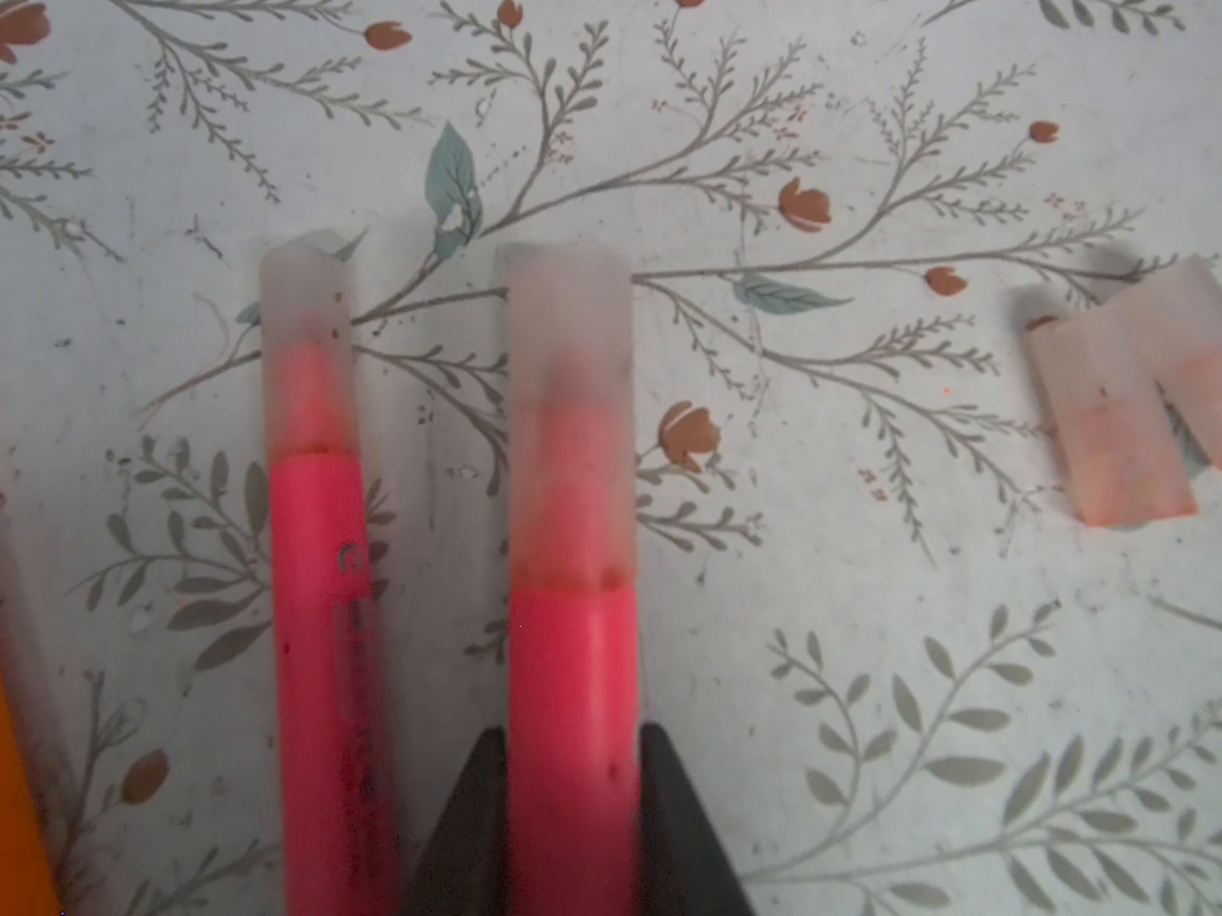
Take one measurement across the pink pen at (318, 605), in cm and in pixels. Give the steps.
True size ~ 1.5 cm
Opposite edges: (274, 607), (374, 603)
Size in the image = sqrt((374 - 274)**2 + (607 - 603)**2) = 100 px
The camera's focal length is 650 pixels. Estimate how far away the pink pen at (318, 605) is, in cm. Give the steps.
Depth = focal length * true size / size in the image = 650 * 1.5 / 100 = 9.8 cm
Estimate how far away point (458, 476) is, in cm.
11.7
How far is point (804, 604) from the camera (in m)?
0.113
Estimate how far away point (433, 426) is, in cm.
11.9
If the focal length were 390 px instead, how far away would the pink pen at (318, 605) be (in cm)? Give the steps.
Depth = focal length * true size / size in the image = 390 * 1.5 / 100 = 5.8 cm
